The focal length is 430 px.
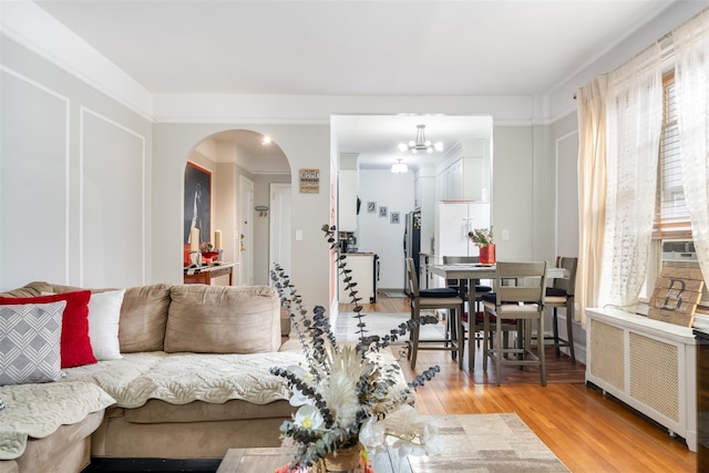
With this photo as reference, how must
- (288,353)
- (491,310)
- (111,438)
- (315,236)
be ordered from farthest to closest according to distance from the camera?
1. (315,236)
2. (491,310)
3. (288,353)
4. (111,438)

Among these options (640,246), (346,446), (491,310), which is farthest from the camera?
(491,310)

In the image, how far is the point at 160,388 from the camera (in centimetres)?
202

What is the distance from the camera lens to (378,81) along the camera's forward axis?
4.29 meters

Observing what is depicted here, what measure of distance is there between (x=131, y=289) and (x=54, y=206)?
917mm

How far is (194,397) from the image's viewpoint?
2006 millimetres

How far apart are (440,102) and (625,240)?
7.89ft

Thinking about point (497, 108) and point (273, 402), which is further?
point (497, 108)

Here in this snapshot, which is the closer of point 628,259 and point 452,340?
point 628,259

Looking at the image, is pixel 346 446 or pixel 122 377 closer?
pixel 346 446

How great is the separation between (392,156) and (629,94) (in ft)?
16.4

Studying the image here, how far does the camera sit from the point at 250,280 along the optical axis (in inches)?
330

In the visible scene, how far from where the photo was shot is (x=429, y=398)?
10.3ft

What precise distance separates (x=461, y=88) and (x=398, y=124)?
4.58 feet

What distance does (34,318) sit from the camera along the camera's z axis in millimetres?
2117

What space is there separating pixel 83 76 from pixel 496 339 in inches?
152

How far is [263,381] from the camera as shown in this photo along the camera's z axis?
2078 millimetres

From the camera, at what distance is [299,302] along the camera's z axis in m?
1.02

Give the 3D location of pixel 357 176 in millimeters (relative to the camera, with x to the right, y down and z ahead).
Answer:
(49, -1063, 7715)

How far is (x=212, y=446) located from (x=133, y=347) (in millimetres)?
930

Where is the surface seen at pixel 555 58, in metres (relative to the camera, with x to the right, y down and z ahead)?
(1.74, -1.55, 3.76)

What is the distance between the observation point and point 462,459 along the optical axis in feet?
7.46

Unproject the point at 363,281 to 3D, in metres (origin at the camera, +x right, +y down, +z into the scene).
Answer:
(0.16, 0.79, 7.53)
